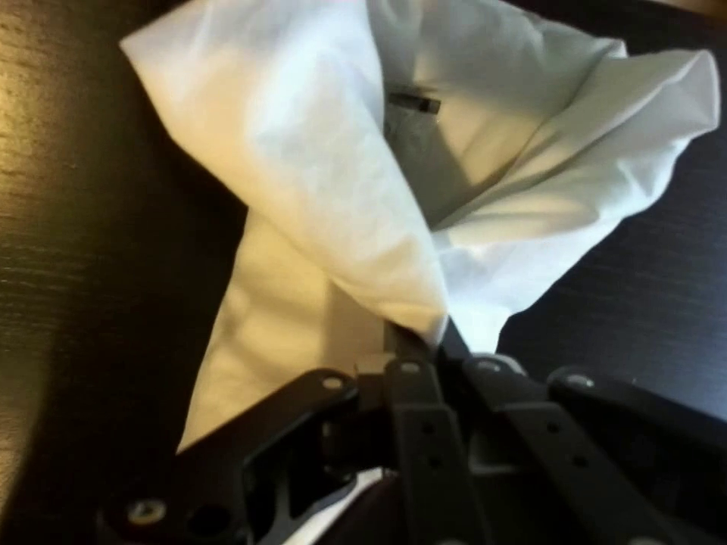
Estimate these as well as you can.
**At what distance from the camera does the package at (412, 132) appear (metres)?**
It's 0.225 metres away.

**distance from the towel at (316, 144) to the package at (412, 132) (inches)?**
I'd say 3.4 inches.

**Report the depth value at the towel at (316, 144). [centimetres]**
Roughly 14.9 centimetres.

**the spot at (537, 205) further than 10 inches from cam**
no

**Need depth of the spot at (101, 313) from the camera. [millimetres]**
Approximately 233 millimetres.

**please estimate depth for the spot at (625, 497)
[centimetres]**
About 8.2 centimetres.

